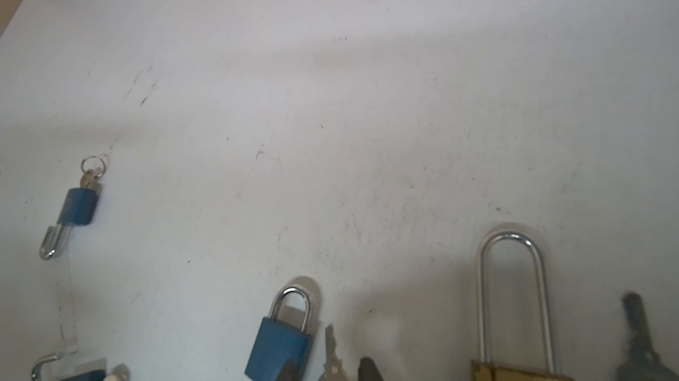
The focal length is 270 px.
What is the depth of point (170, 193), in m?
0.181
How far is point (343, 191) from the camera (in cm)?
14.4
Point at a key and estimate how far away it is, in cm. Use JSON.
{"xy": [644, 372], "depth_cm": 9.0}
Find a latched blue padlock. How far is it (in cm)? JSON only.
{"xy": [282, 343], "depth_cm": 12.0}
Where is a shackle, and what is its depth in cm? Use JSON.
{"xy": [513, 235], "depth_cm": 11.5}
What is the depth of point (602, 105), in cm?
12.0
